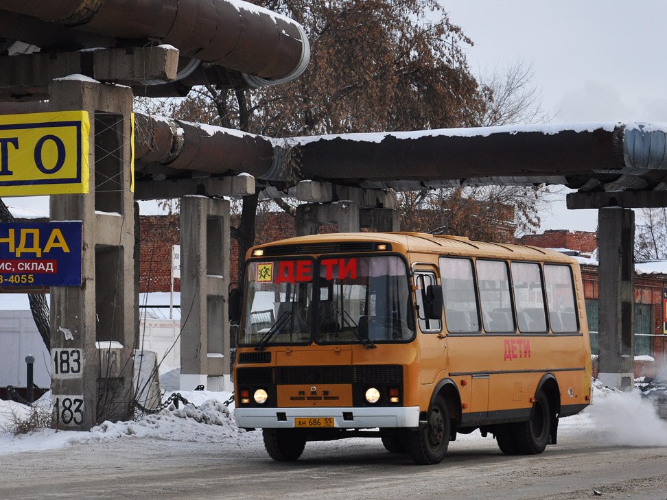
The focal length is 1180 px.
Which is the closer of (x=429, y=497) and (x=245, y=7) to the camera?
(x=429, y=497)

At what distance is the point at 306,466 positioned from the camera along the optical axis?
592 inches

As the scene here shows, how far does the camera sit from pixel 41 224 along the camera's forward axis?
17.7 metres

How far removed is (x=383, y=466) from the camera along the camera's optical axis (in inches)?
587

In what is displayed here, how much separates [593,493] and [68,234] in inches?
359

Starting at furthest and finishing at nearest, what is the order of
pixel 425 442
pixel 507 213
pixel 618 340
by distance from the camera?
1. pixel 507 213
2. pixel 618 340
3. pixel 425 442

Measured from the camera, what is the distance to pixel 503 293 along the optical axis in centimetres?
1699

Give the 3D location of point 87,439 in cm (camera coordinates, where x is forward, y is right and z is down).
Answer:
(1699, -357, 275)

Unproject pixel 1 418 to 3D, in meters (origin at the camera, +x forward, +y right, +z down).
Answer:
(20.76, -5.90, 3.00)

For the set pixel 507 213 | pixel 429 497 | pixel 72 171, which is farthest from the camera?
pixel 507 213

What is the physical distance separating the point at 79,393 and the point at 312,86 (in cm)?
1796

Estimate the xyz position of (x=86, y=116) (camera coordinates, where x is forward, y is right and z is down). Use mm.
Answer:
(17475, -3689, -1996)

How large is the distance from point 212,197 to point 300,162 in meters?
2.42

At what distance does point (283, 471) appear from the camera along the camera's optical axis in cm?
1415

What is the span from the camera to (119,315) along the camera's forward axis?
61.4 ft

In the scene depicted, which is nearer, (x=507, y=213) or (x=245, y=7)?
(x=245, y=7)

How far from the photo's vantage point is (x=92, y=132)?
17.7 meters

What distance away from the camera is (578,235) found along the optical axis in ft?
251

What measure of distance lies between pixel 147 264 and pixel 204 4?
36421 millimetres

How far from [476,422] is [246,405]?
317 centimetres

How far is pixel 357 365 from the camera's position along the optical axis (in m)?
14.5

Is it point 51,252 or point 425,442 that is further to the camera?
point 51,252

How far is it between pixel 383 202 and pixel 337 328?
18.4 meters
